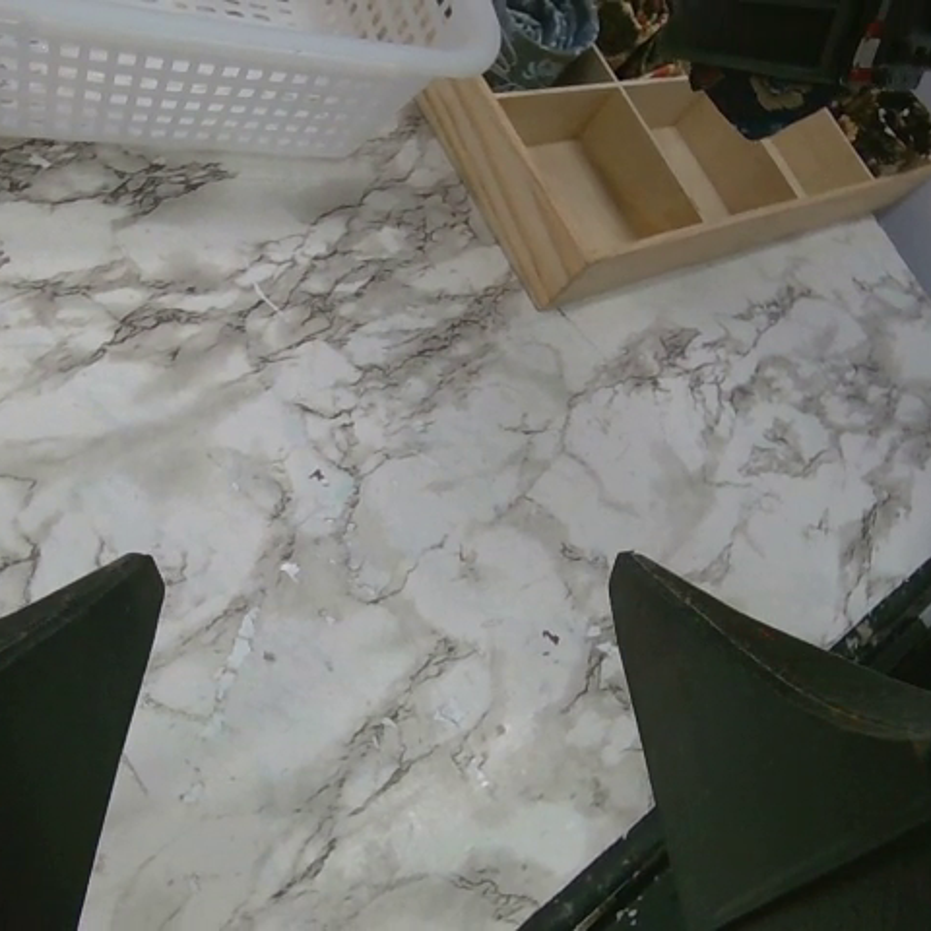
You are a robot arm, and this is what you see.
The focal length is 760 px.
Side offset from my fingertips to the wooden tray @ 609,183?
(A) 13.5 cm left (B) 13.5 cm right
B
How far must the end effector move forward until its tips are level with the wooden tray @ 609,183?
(A) 120.3 cm (B) 69.0 cm (C) 39.5 cm
C
